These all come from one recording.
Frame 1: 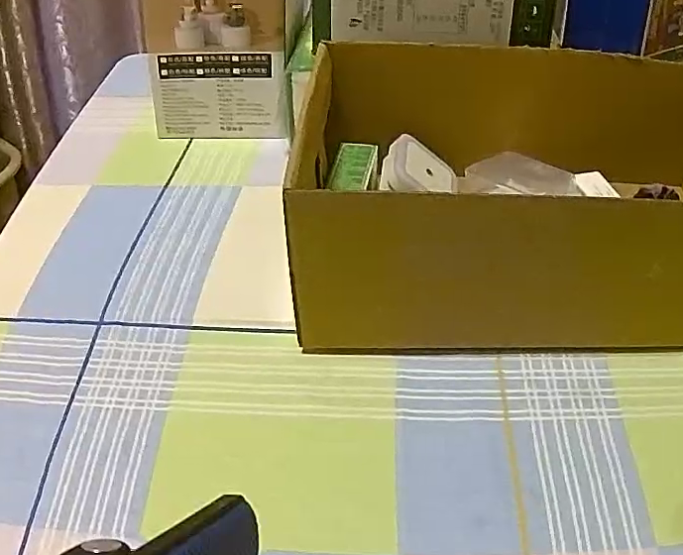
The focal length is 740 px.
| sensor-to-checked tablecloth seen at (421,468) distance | 424 millimetres. |
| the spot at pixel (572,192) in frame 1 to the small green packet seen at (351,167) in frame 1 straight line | 178 millimetres. |
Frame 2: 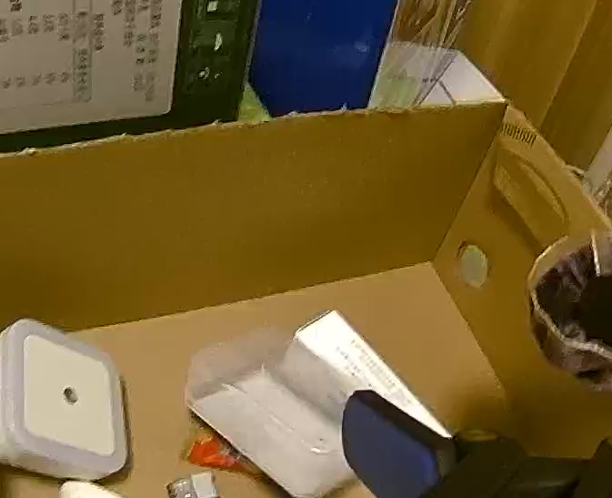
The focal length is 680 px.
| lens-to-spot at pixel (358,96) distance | 369 millimetres. |
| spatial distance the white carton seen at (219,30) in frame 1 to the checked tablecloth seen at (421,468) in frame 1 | 428 millimetres. |
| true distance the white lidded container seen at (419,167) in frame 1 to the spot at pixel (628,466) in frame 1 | 283 millimetres. |
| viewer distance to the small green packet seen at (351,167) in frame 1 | 568 millimetres. |
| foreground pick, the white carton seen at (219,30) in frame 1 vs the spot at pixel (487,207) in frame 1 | The spot at pixel (487,207) in frame 1. |
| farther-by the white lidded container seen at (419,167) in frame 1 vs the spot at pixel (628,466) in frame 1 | 165 millimetres. |
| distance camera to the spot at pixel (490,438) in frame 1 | 439 millimetres. |
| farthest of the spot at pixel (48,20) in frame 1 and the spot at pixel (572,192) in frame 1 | The spot at pixel (48,20) in frame 1. |
